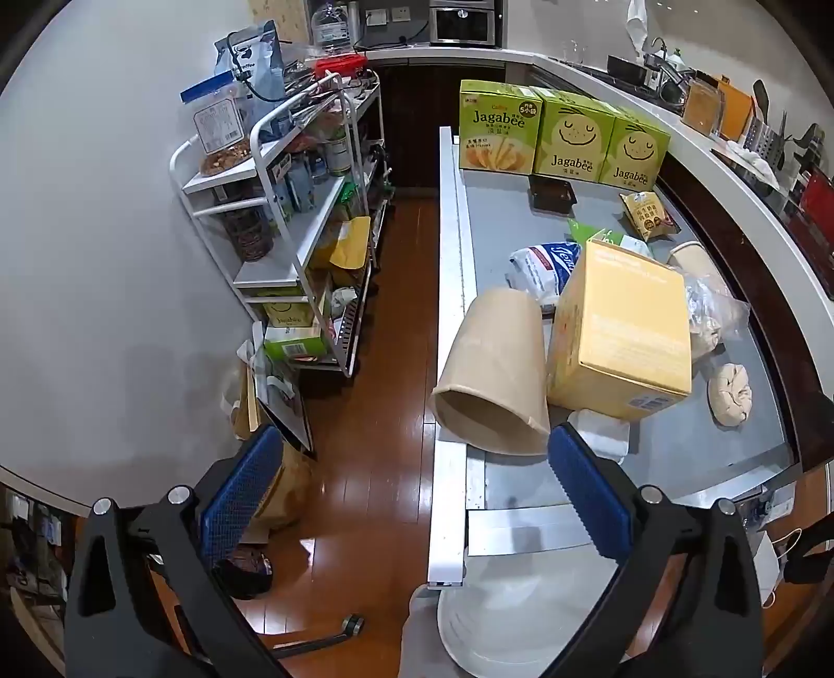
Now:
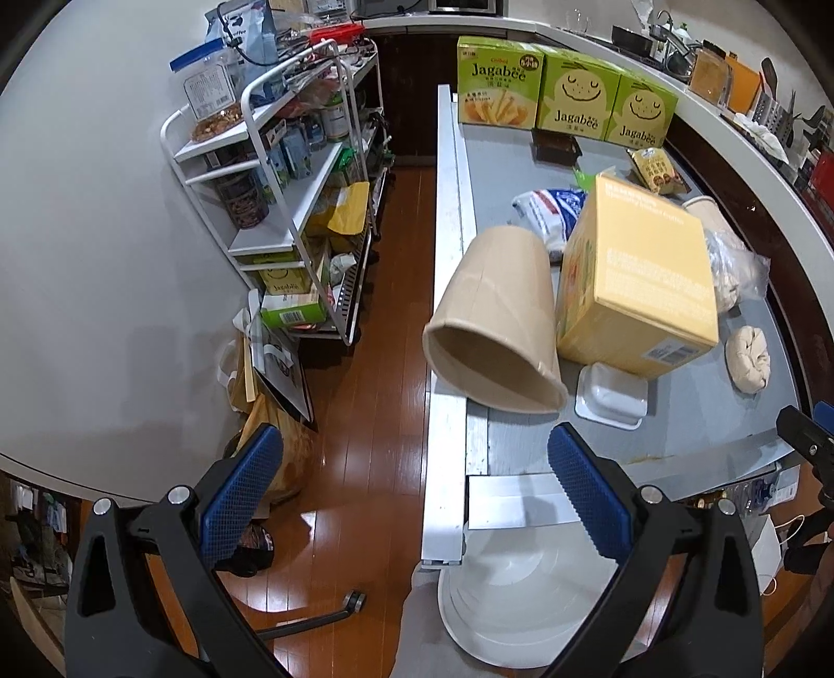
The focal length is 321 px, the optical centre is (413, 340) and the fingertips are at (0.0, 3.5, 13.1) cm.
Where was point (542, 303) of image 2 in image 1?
[535, 362]
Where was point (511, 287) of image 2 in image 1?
[507, 351]
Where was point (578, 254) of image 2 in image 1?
[568, 314]
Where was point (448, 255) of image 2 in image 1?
[451, 312]
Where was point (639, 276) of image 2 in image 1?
[620, 339]
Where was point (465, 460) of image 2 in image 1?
[465, 497]
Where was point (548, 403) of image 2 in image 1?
[538, 447]
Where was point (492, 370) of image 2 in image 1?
[490, 422]
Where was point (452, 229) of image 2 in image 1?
[454, 285]
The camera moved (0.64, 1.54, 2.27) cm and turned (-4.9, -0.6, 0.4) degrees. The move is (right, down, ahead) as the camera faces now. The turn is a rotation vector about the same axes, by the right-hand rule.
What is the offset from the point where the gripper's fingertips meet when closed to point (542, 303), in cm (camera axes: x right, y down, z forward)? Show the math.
Match in image 1: (535, 362)
Lens distortion: too large to triangulate
Estimated depth ≈ 14.5 cm
Right of the camera ≈ 6.2 cm
Down from the camera ≈ -1.8 cm
From the fingertips = (right, down, depth) − fingertips = (6.2, -1.8, 14.5) − (0.0, 3.5, 13.1) = (6.2, -5.3, 1.4) cm
Would the fingertips close on that exact spot? no
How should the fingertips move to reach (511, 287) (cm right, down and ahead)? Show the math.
Match in image 1: (507, 351)
Lens distortion: small
With the camera's turn undone = (507, 351) rotated by (4.9, 0.6, -0.4) degrees = (511, 323)
Disparity in y = 323 − 287 = 36 px
Pixels from centre = 323 − 340 = -17 px
Depth = (focal length × move down − pixels from centre × move ahead) ÷ disparity = (321 × 1.54 − (-17) × 2.27) ÷ 36 = (494.34 − (-38.59)) ÷ 36 = 532.93 ÷ 36 = 14.8 cm
Right of the camera ≈ 4.7 cm
Down from the camera ≈ -2.6 cm
From the fingertips = (right, down, depth) − fingertips = (4.7, -2.6, 14.8) − (0.0, 3.5, 13.1) = (4.7, -6.1, 1.7) cm
Would the fingertips close on that exact spot? no
